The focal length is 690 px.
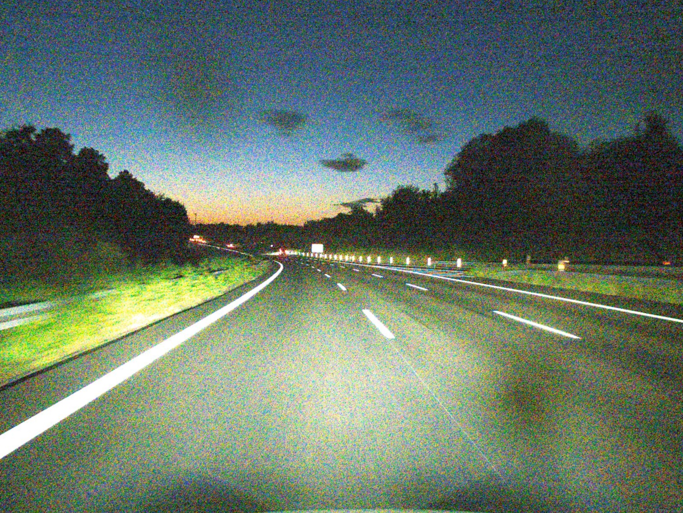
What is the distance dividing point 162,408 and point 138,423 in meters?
0.62

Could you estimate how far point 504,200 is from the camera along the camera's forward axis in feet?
237

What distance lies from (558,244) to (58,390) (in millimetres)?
58623

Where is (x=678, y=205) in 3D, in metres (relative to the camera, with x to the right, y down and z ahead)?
(23.97, -3.45, 49.12)

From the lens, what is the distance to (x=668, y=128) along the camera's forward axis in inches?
2429

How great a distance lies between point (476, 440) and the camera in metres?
5.83

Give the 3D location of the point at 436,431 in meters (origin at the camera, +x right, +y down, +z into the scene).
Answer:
(0.85, 1.48, 6.17)

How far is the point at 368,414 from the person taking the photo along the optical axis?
679 cm

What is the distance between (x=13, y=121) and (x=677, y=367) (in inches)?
3132

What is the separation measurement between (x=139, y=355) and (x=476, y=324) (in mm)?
8191

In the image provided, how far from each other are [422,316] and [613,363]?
7.67 metres

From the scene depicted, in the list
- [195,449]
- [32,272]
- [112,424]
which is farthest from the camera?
[32,272]

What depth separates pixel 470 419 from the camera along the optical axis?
6657mm

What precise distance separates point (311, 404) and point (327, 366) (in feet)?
7.87

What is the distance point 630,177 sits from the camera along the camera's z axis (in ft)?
170

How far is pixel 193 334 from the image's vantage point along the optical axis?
42.9ft

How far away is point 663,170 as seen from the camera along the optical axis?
49.6 m

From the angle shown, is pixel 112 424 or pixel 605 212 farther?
pixel 605 212

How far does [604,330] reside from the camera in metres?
14.6

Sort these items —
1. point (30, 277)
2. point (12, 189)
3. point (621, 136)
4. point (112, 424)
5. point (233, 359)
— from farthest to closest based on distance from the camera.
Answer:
point (12, 189) → point (621, 136) → point (30, 277) → point (233, 359) → point (112, 424)

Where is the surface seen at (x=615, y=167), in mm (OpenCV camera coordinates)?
(20927, -6491, 52839)

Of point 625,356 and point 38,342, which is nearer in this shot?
point 38,342

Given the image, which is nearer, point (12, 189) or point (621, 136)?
point (621, 136)
